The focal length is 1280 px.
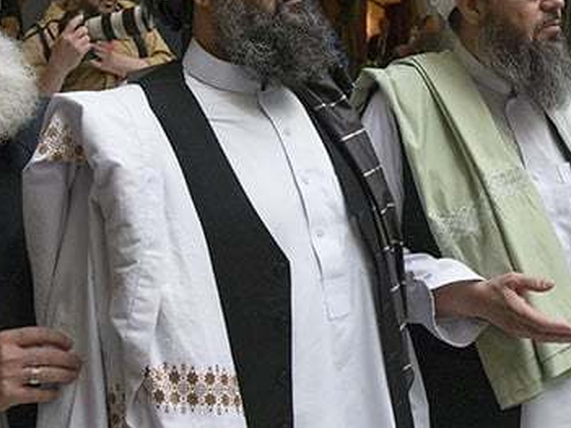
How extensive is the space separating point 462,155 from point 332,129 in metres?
0.37

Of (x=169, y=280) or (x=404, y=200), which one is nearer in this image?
(x=169, y=280)

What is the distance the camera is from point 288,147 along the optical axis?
1.84m

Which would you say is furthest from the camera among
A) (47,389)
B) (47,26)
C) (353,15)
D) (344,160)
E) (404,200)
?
(353,15)

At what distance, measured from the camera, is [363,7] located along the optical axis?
15.2 m

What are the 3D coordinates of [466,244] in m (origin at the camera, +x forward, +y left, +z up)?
(2.12, -0.30, -0.05)

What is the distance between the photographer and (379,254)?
5.96 feet

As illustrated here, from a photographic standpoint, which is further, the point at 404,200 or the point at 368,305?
the point at 404,200

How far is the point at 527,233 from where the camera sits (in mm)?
2100

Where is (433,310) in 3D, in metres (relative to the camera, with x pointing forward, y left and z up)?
(2.00, -0.23, -0.15)

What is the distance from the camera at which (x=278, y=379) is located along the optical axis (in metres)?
1.68

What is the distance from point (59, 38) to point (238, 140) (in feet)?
6.18

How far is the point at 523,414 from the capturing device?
2.15m

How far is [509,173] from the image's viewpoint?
217 centimetres

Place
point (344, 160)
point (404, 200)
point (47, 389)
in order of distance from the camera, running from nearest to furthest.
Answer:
point (47, 389)
point (344, 160)
point (404, 200)

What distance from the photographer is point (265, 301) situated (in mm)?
1682

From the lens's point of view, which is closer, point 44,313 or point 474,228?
point 44,313

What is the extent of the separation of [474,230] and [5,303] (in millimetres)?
816

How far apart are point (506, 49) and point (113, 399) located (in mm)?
1052

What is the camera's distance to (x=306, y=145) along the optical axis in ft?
6.09

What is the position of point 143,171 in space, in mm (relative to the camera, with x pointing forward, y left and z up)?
(1599, 174, 53)

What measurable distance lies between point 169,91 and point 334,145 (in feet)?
0.85

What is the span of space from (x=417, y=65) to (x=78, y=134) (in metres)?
0.87
